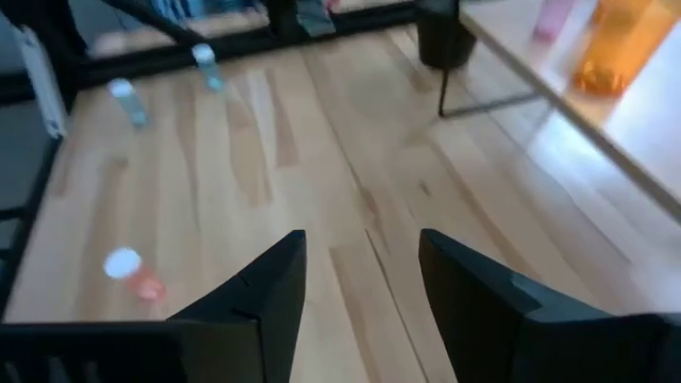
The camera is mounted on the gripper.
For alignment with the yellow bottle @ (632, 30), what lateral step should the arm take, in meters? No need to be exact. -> Right: 0.19 meters
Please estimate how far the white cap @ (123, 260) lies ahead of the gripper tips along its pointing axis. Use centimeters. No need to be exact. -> 16 centimeters
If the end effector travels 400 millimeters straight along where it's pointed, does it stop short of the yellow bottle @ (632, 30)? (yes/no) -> No
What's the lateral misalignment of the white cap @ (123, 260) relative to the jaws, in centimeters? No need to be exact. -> Left: 20 centimeters
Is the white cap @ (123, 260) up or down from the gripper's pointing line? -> Down
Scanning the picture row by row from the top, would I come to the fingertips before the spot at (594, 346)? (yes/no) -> Yes
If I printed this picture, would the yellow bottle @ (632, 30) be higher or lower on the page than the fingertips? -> Higher
